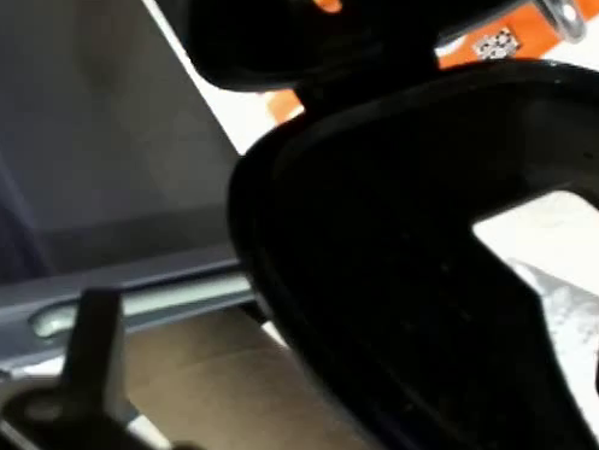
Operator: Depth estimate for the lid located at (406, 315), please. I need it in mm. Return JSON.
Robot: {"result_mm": 205}
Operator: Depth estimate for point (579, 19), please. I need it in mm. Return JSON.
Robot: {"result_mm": 346}
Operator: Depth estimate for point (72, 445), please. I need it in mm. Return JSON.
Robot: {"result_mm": 105}
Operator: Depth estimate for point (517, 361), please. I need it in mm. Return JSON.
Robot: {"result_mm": 201}
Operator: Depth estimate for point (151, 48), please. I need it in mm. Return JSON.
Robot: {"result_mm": 288}
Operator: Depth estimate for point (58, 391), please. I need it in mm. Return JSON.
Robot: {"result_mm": 115}
